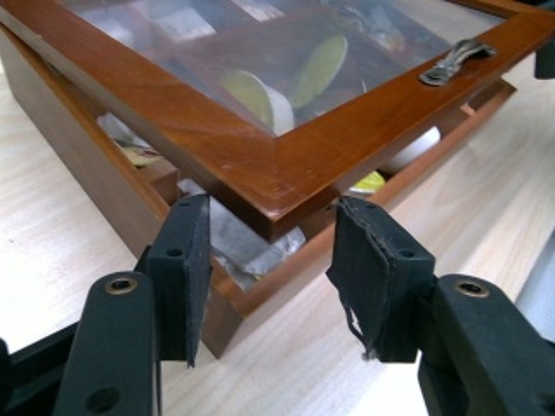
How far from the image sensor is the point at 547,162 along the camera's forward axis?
0.324m

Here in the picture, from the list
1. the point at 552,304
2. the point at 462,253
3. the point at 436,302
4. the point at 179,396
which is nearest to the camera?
the point at 436,302

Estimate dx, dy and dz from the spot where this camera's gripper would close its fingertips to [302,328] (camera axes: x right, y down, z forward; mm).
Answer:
(12, 48, 63)

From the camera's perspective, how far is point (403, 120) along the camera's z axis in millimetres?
130

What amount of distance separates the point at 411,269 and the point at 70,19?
0.178 meters

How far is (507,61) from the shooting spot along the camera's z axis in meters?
0.189

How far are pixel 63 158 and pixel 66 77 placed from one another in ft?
0.165

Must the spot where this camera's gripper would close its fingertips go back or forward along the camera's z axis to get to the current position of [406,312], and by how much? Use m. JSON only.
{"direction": "back", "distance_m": 0.035}

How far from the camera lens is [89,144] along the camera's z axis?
0.148 m

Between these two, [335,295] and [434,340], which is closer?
[434,340]

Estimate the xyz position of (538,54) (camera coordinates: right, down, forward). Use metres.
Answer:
(0.153, -0.090, 0.235)

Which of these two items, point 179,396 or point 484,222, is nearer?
point 179,396

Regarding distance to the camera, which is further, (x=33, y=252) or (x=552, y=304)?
(x=552, y=304)

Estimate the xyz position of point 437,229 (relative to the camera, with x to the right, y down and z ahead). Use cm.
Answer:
(9.8, 1.3, 24.1)

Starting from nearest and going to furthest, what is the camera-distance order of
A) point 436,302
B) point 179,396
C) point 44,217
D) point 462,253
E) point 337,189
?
point 436,302
point 337,189
point 179,396
point 44,217
point 462,253

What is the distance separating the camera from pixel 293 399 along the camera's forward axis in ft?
0.514

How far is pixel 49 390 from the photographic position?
59 millimetres

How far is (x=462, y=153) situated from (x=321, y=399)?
221mm

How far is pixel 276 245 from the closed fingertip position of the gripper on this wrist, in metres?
0.045

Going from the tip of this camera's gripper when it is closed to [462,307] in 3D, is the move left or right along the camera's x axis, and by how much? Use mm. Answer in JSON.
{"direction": "right", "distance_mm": 32}

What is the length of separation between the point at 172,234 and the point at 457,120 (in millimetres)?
208

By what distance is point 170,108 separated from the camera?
0.369ft

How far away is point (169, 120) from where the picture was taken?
0.106 meters

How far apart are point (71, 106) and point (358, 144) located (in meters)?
0.117

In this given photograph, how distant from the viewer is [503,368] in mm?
54

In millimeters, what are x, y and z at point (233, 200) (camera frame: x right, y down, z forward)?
(-11, -2, 91)

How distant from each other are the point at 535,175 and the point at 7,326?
35.4cm
